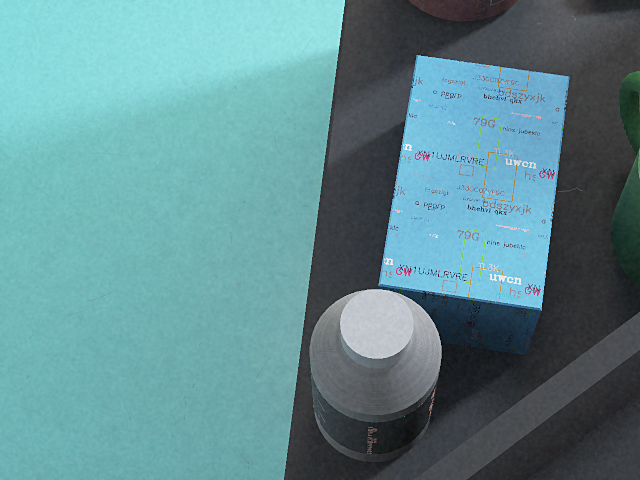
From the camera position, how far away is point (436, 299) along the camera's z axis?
67.5 cm

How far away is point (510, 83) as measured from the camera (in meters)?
0.71

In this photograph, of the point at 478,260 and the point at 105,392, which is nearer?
the point at 478,260

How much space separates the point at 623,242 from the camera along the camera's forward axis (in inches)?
28.51

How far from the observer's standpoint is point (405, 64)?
2.584 feet

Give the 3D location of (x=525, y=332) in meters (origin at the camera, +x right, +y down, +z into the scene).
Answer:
(0.095, 0.043, 0.695)

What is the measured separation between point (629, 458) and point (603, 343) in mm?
122

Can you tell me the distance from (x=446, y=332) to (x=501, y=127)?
0.10 meters

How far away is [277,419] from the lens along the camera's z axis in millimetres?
1438

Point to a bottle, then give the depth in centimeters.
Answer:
(374, 374), 62.0 centimeters

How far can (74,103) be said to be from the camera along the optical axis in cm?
157.3

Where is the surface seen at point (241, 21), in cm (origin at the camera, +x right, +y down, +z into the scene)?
(-8.4, -23.5, 160.8)

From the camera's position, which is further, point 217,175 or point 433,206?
point 217,175

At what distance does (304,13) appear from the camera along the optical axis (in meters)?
1.61

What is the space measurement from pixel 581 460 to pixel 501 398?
4.8cm

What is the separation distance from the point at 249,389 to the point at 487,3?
0.74m

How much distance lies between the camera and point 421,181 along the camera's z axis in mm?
690
